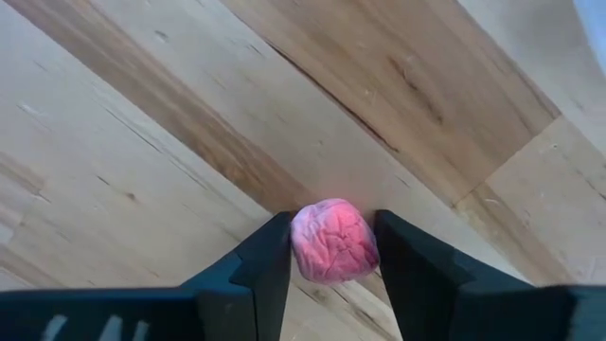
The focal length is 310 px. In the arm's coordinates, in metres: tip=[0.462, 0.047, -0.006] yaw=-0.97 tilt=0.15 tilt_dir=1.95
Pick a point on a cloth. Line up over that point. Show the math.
Cloth: pixel (331, 233)
Going straight down, the gripper lands at: (335, 225)
Error right in the image ~ -0.001 m
Error up in the image ~ 0.008 m, after correcting for the viewing angle (in raw pixels, the point is below the landing spot)
Image right, in the arm's axes = (cos(yaw), sin(yaw)) = (cos(-0.97), sin(-0.97)) = (0.565, -0.825)
Image up, in the arm's axes = (-sin(yaw), cos(yaw)) = (0.825, 0.565)
Move = error right * image right + error up * image up = -0.001 * (0.565, -0.825) + 0.008 * (0.825, 0.565) = (0.006, 0.005) m
Goal = tip + move = (0.462, 0.047) + (0.006, 0.005) = (0.468, 0.052) m
Length of the move = sqrt(0.006**2 + 0.005**2) = 0.008 m
Lined up before moving (within 0.02 m)? 0.008 < 0.02, so yes
